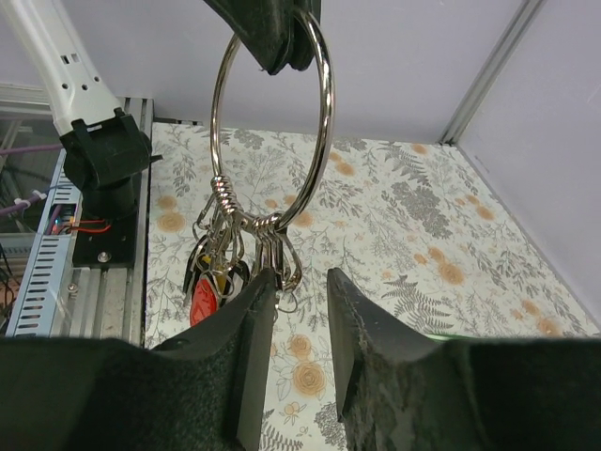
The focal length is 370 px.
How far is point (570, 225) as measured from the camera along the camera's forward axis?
2.252 feet

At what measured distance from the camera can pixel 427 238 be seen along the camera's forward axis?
2.147 feet

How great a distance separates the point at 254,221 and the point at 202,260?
0.06m

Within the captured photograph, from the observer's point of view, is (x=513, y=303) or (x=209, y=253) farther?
(x=513, y=303)

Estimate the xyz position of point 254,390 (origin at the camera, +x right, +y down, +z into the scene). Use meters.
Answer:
(-0.012, 0.039, 0.088)

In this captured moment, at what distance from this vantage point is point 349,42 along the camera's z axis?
729mm

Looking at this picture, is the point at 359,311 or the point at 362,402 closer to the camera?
the point at 362,402

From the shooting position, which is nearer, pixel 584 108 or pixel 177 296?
pixel 177 296

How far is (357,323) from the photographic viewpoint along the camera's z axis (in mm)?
88

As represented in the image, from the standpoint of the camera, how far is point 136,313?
431 mm

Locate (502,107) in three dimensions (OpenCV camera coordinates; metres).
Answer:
(0.448, -0.275, 0.820)

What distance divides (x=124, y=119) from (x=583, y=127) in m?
0.76

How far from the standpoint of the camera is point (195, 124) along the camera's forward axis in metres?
0.75

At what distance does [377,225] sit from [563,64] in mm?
480

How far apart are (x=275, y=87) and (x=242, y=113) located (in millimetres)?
90

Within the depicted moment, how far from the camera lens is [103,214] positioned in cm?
48.6

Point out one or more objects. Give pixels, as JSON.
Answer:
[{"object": "keyring", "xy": [321, 113]}]

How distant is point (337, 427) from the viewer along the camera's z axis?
0.40 metres
